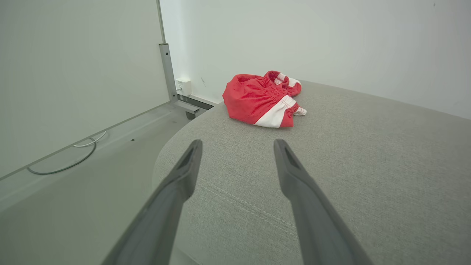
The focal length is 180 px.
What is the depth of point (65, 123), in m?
0.62
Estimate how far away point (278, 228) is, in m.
0.20
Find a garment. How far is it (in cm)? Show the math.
Pixel: (263, 99)
Edge pixels: (224, 102), (292, 98)
Size in pixels = √((292 − 224)² + (102 − 98)²) = 68 px
True size ≈ 12.8 cm
Depth = focal length × true size / size in pixels = 180 × 12.8 / 68 = 33.9 cm
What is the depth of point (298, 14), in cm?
62.9
